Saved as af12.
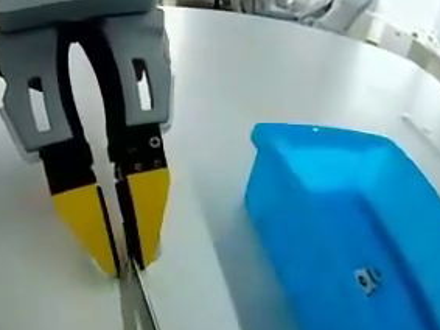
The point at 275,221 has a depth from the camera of 0.17 m.
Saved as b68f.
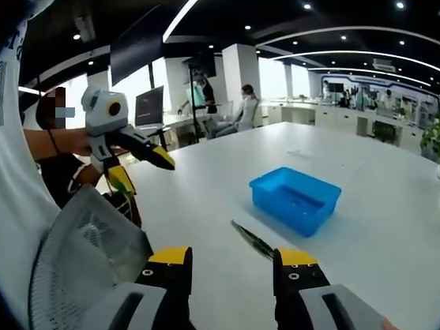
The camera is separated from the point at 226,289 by 0.18 m.
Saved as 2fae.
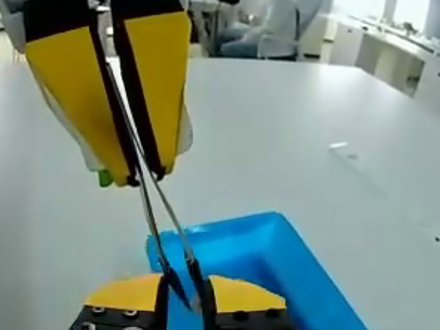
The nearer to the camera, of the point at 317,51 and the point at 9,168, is the point at 9,168.
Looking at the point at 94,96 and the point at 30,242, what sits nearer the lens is the point at 94,96.
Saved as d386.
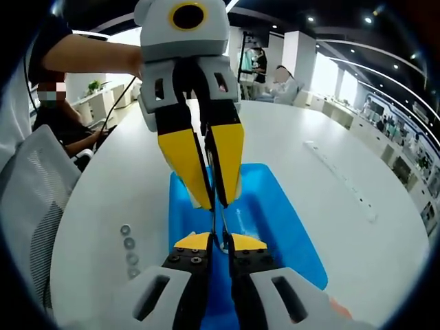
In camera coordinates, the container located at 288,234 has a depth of 0.13 m.
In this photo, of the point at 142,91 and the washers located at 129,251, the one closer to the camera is the point at 142,91.
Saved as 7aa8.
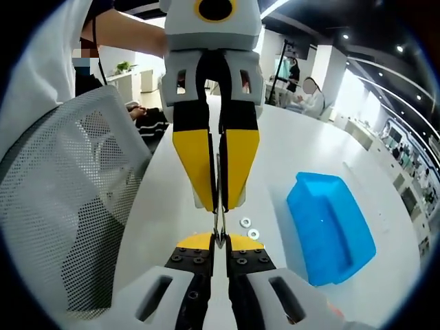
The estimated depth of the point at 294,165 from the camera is 0.30 m.
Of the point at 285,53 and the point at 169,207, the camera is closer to the point at 169,207.
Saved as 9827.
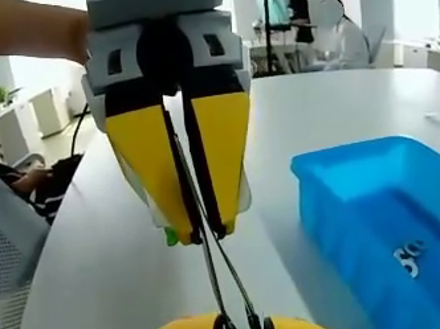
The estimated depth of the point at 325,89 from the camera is 0.59 m.
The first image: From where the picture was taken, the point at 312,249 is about 0.14 m away.
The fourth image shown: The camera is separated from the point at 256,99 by 2.03 m.
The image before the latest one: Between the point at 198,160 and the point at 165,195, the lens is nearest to the point at 198,160.
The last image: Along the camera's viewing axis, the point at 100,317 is 0.15 m out.
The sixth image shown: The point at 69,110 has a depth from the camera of 3.98 m.
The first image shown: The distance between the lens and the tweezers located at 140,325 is 0.13 m.
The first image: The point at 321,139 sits 0.20 m from the camera.
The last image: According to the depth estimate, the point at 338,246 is 0.15 m from the camera.
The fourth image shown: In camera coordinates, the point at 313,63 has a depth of 2.64 m.
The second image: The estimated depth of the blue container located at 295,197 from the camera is 0.35 m.
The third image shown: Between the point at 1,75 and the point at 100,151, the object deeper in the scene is the point at 1,75.
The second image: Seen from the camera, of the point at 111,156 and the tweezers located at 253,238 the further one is the tweezers located at 253,238.
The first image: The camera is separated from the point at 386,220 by 0.22 m.
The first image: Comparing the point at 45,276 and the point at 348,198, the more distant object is the point at 348,198.
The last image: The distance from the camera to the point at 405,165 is 0.21 m.
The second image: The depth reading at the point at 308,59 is 4.50 m.
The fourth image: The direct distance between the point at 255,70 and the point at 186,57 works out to 1.94 m.
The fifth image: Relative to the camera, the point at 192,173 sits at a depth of 0.08 m.
